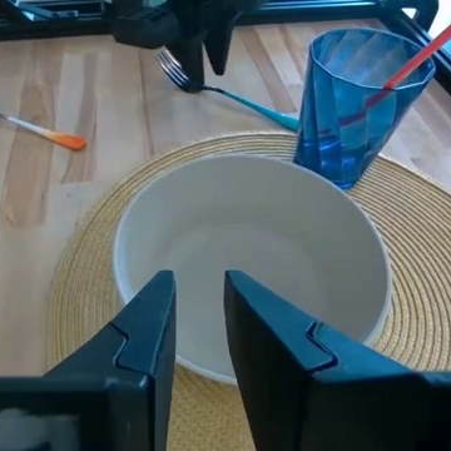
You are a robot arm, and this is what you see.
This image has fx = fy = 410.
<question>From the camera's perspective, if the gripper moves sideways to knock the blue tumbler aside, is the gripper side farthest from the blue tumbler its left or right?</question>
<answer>left</answer>
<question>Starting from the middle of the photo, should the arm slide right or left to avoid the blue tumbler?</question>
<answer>left</answer>
